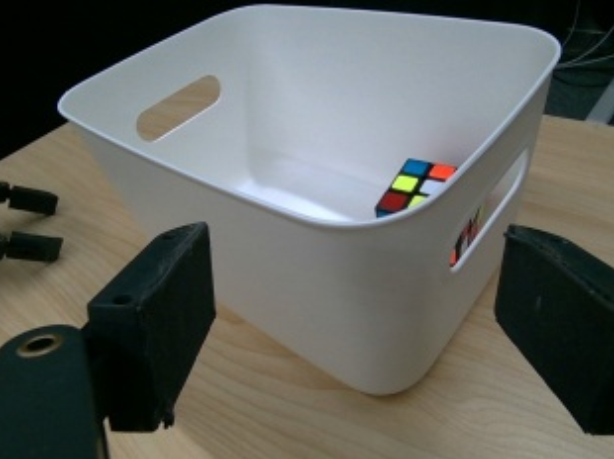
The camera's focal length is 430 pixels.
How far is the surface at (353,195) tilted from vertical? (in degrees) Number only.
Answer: 87
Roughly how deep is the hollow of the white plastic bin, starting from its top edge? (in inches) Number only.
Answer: 5.6
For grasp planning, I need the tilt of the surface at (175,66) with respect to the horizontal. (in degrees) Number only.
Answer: 86
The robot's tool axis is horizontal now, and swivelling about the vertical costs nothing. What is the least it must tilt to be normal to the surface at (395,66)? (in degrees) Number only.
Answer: 5
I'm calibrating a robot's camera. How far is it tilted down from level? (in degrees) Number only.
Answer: 42
